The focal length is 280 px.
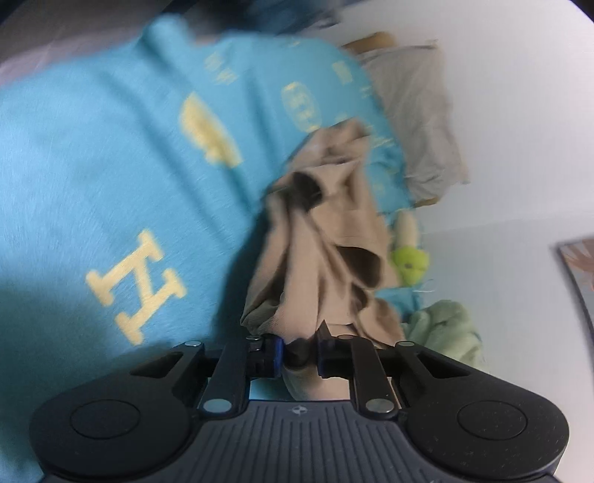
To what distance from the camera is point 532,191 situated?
43.13 inches

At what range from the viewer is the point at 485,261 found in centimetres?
116.8

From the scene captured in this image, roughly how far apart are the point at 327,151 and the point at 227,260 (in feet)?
0.642

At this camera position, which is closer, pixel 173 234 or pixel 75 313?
pixel 75 313

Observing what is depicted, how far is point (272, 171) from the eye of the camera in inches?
9.29

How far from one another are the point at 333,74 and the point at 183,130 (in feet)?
1.729

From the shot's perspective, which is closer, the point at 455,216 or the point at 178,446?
the point at 178,446

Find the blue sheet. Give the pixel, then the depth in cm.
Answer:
(111,167), 12.2 cm

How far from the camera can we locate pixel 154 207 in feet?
0.468

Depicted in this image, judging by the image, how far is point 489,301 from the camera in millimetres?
1013

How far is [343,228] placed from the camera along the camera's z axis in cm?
21.1

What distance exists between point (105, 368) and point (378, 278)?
7.34 inches

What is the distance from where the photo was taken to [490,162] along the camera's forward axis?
43.73 inches

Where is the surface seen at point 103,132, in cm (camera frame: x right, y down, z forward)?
(-11.2, -7.2, 11.7)

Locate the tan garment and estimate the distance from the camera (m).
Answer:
[319, 237], 0.196 m

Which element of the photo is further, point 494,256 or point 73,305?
point 494,256

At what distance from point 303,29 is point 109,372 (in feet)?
3.729

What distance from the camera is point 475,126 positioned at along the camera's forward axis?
1026mm

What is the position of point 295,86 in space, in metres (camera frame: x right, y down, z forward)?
(-0.005, -0.246, 0.342)
